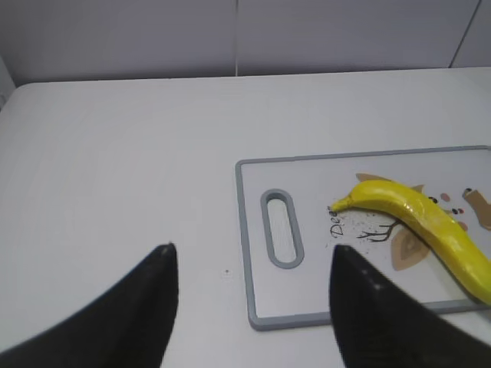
Question: Would lining up on the banana located at (389, 197) mean heading right?
A. Yes
B. No
Answer: A. Yes

